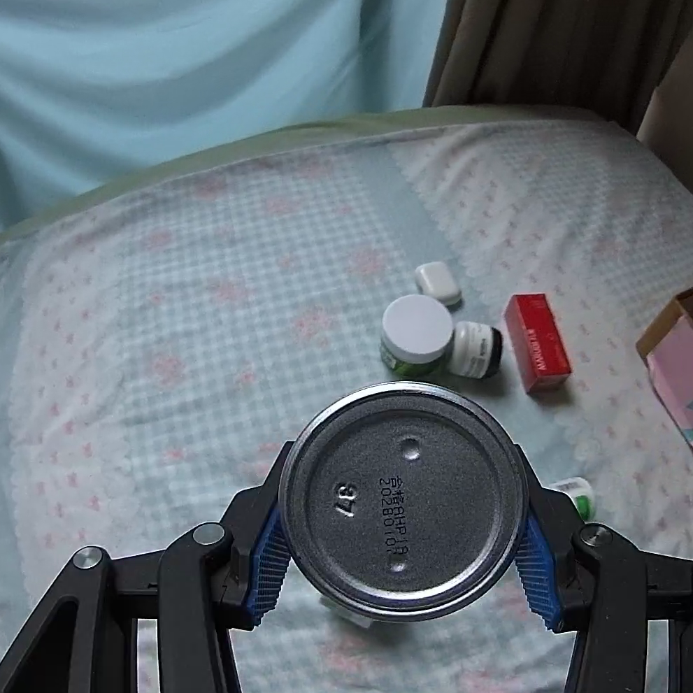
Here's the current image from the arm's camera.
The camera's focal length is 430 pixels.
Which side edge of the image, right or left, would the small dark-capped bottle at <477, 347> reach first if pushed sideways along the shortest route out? right
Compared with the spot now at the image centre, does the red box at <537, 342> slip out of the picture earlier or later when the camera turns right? later
